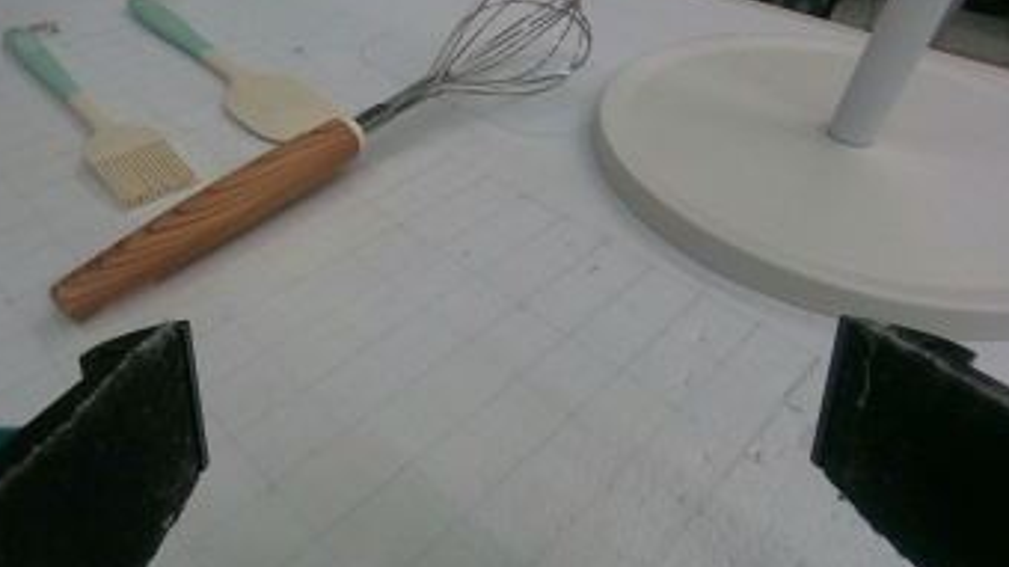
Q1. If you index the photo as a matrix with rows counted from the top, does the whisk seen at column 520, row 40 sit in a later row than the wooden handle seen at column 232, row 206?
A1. No.

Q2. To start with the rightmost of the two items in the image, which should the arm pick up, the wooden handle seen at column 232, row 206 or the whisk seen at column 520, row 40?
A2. The whisk.

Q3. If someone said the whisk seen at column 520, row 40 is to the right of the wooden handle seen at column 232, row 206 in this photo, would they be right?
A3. Yes.

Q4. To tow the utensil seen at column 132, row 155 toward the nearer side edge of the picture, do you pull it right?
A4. No.

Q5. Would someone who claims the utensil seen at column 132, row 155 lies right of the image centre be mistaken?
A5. Yes.

